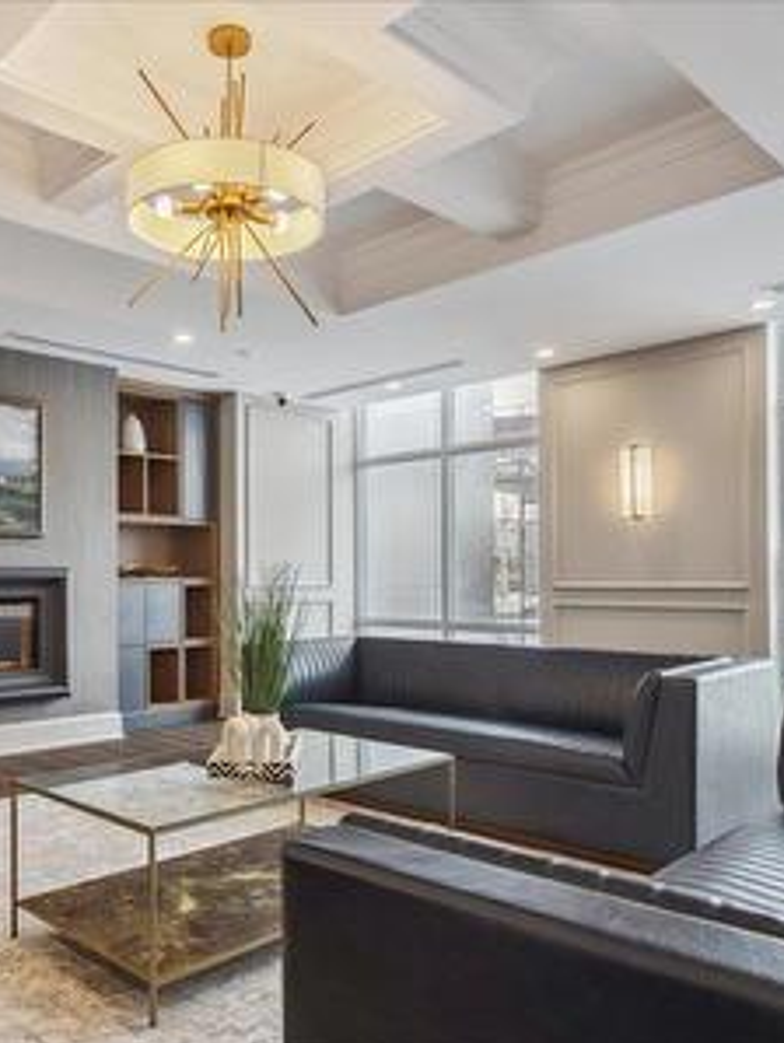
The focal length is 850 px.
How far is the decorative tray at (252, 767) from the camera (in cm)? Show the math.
Opposite edges: (204, 763), (294, 763)
True size ≈ 29.7 cm
Size in pixels = 294 - 204 = 90 px
Depth = focal length × true size / size in pixels = 850 × 29.7 / 90 = 280.5 cm
